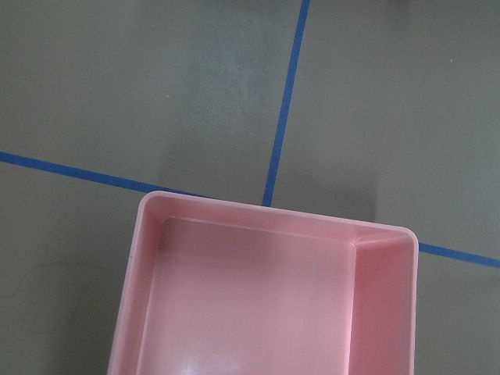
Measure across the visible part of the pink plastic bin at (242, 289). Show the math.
True size ≈ 24.6 cm
Opposite edges: (124, 283), (415, 293)
Size in pixels = √((415 − 124)² + (293 − 283)²) = 291 px
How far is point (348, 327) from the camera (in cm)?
40.1
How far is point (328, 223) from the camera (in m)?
0.325
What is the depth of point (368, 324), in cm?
37.4
